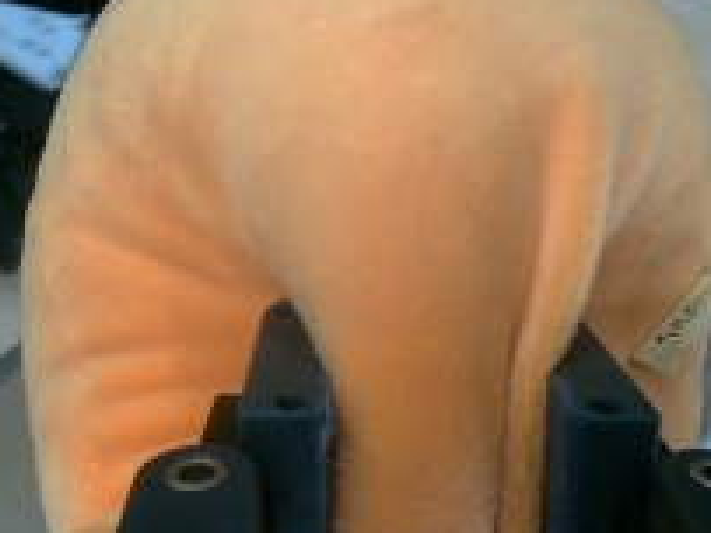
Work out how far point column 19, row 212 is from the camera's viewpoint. 0.359 m
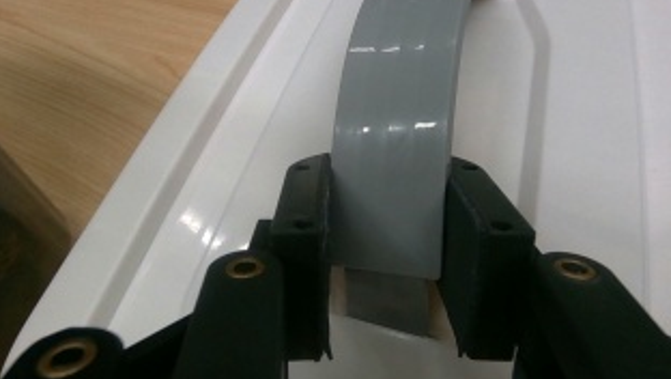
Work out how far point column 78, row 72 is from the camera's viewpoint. 0.234 m
